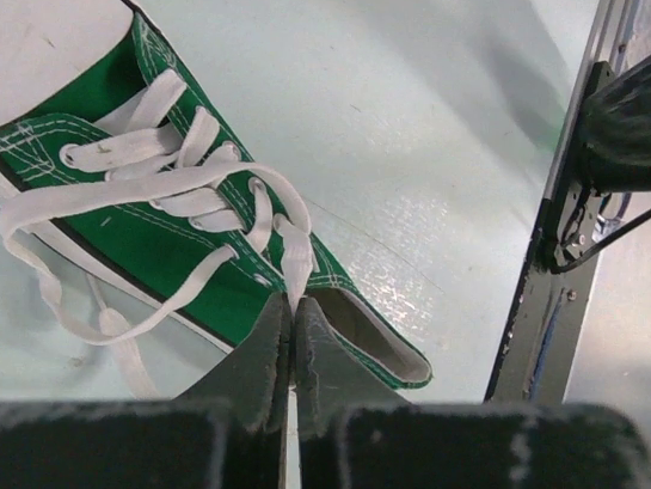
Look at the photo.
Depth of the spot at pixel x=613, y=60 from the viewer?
55.9 centimetres
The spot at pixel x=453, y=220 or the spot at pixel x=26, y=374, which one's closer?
the spot at pixel x=26, y=374
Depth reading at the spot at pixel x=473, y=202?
40.7 centimetres
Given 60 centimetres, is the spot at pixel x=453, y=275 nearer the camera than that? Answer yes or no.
yes
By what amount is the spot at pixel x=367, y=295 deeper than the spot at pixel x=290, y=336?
22.2 centimetres
